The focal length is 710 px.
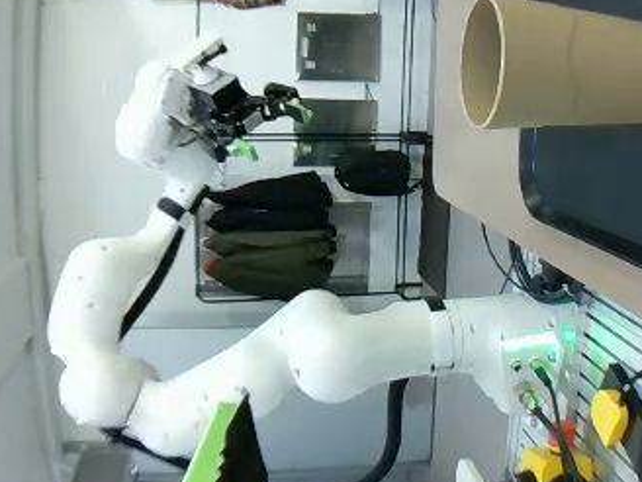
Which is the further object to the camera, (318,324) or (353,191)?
(353,191)

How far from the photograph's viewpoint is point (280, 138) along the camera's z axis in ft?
13.79

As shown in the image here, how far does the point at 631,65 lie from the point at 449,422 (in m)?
3.94

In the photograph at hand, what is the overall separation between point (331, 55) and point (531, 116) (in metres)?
3.87

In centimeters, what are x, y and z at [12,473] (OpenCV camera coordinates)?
(-183.1, 133.8, 373.8)

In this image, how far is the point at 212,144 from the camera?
1052 mm

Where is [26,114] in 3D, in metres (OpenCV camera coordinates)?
(-1.808, -0.739, 4.021)

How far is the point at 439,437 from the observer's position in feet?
14.30

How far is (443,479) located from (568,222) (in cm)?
393.4

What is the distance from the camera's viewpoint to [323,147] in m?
4.19

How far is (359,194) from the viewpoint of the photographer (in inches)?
170.66

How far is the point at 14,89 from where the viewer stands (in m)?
3.94

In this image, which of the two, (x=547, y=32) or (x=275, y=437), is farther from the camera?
(x=275, y=437)

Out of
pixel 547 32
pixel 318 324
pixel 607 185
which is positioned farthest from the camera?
pixel 318 324

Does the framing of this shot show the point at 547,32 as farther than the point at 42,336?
No

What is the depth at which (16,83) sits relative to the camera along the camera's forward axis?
3959 mm

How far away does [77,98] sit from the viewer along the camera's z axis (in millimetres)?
4265

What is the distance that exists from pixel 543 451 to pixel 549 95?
25.85 inches

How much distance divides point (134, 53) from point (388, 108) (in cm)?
163.0

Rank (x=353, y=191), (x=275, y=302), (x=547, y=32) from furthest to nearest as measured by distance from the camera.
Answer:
(x=275, y=302)
(x=353, y=191)
(x=547, y=32)

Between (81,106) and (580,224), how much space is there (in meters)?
4.14

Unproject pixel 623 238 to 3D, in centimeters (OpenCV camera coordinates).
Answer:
(24.7, -0.1, 54.5)

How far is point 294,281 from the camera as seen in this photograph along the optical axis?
405.4 cm
